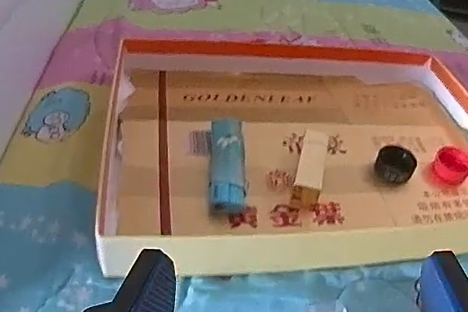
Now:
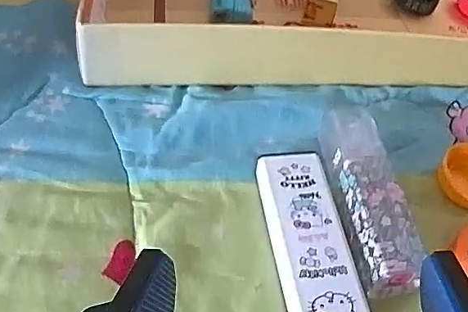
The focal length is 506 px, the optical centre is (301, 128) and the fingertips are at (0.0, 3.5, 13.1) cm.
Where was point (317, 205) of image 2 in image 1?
out of view
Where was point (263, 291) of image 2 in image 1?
out of view
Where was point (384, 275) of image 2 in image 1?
out of view
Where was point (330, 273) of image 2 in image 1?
out of view
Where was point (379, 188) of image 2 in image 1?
out of view
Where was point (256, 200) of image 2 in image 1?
out of view
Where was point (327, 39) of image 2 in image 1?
[309, 240]
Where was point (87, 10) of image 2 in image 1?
[102, 213]
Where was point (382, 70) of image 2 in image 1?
[358, 255]
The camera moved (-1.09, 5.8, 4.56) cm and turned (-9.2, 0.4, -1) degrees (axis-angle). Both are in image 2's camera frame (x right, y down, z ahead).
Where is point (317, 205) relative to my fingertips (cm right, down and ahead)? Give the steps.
Match in image 1: out of view, so can't triangulate
Depth by eye ~ 18.6 cm
Right of the camera = (x - centre x) * depth / focal length = (317 - 301) * 18.6 / 506 = 0.6 cm
Down from the camera = (y - centre y) * depth / focal length = (205 - 128) * 18.6 / 506 = 2.8 cm
Offset = (right, down, depth) - fingertips = (0.6, 2.8, 18.6) - (0.0, 3.5, 13.1) = (0.6, -0.7, 5.5) cm
Would the fingertips close on that exact spot? no
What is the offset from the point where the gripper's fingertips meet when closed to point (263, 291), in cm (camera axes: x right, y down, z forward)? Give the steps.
Match in image 1: out of view, so can't triangulate
Depth by eye ~ 16.7 cm
Right of the camera ~ -1.3 cm
Down from the camera ~ 5.6 cm
Offset = (right, down, depth) - fingertips = (-1.3, 5.6, 16.7) - (0.0, 3.5, 13.1) = (-1.3, 2.1, 3.6) cm
Would the fingertips close on that exact spot? no
